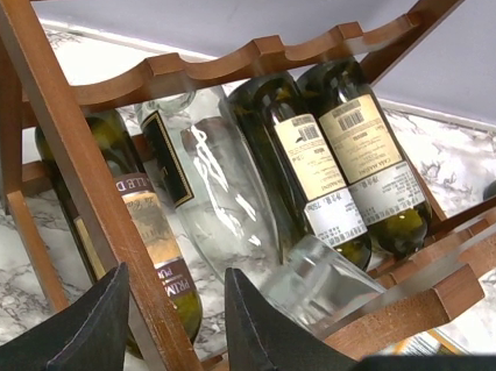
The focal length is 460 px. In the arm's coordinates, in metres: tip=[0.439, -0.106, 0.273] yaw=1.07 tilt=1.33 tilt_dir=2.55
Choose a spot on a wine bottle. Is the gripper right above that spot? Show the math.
Wine bottle: pixel (312, 183)
Where the gripper would land: (168, 286)
Error right in the image ≈ 0.181 m
Error up in the image ≈ 0.163 m
Image right, in the arm's axes = (cos(yaw), sin(yaw)) = (cos(1.07), sin(1.07)) = (0.480, 0.877)
Image up, in the arm's axes = (-sin(yaw), cos(yaw)) = (-0.877, 0.480)
Move = error right * image right + error up * image up = 0.181 * (0.480, 0.877) + 0.163 * (-0.877, 0.480) = (-0.056, 0.237) m
New position = tip + move = (0.439, -0.106) + (-0.056, 0.237) = (0.383, 0.131) m
Distance to move = sqrt((-0.056)^2 + 0.237^2) = 0.244 m
Lined up (within 0.02 m)? 0.244 >= 0.02, so no
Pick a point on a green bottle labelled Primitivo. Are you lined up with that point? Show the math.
Green bottle labelled Primitivo: pixel (392, 202)
Where the gripper would land: (168, 286)
Error right in the image ≈ 0.282 m
Error up in the image ≈ 0.164 m
Image right, in the arm's axes = (cos(yaw), sin(yaw)) = (cos(1.07), sin(1.07)) = (0.480, 0.877)
Image up, in the arm's axes = (-sin(yaw), cos(yaw)) = (-0.877, 0.480)
Move = error right * image right + error up * image up = 0.282 * (0.480, 0.877) + 0.164 * (-0.877, 0.480) = (-0.008, 0.326) m
New position = tip + move = (0.439, -0.106) + (-0.008, 0.326) = (0.431, 0.220) m
Distance to move = sqrt((-0.008)^2 + 0.326^2) = 0.326 m
Lined up (within 0.02 m)? 0.326 >= 0.02, so no
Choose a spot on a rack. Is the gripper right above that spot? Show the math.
Rack: pixel (433, 285)
Where the gripper would land: (168, 286)
Error right in the image ≈ 0.104 m
Error up in the image ≈ 0.006 m
Image right, in the arm's axes = (cos(yaw), sin(yaw)) = (cos(1.07), sin(1.07)) = (0.480, 0.877)
Image up, in the arm's axes = (-sin(yaw), cos(yaw)) = (-0.877, 0.480)
Move = error right * image right + error up * image up = 0.104 * (0.480, 0.877) + 0.006 * (-0.877, 0.480) = (0.045, 0.094) m
New position = tip + move = (0.439, -0.106) + (0.045, 0.094) = (0.484, -0.012) m
Distance to move = sqrt(0.045^2 + 0.094^2) = 0.104 m
Lined up (within 0.02 m)? 0.104 >= 0.02, so no
